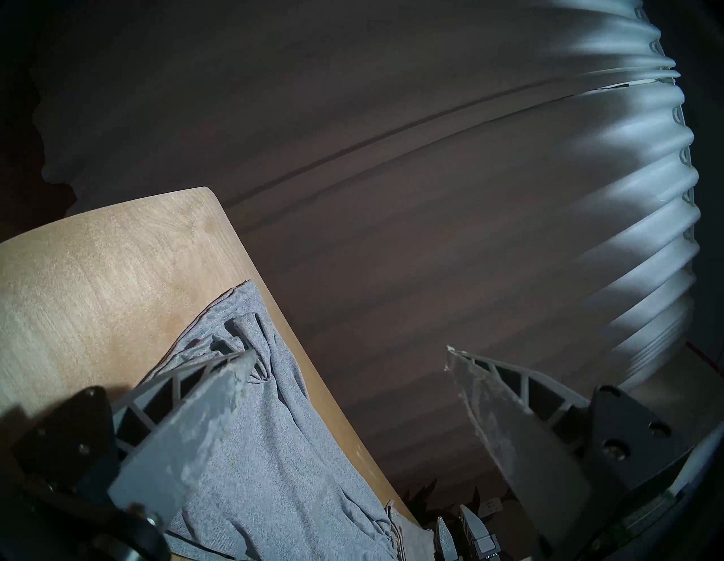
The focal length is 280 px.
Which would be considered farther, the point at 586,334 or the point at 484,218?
the point at 586,334

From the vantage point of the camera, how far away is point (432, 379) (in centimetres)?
114.8

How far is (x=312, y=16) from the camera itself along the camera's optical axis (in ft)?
2.137

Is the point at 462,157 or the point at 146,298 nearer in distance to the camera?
the point at 146,298

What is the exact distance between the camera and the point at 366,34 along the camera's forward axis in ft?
2.251

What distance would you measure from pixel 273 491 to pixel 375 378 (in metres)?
0.955

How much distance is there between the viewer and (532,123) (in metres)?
0.836

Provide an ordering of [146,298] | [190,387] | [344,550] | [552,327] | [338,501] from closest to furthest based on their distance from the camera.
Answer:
[190,387], [146,298], [344,550], [338,501], [552,327]

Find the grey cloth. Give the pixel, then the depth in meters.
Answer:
[282, 450], 0.242 meters

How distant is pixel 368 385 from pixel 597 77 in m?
1.528

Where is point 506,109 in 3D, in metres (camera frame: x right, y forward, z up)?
(0.485, 0.807, 0.549)

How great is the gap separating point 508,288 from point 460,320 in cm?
22.5

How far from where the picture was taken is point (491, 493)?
1230 mm

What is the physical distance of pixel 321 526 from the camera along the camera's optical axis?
0.240m

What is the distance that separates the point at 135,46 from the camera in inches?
23.63

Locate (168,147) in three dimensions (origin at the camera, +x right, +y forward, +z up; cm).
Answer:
(-55.6, 73.3, 38.9)

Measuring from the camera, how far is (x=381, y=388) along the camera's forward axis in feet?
3.736

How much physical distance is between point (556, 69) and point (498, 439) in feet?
3.999
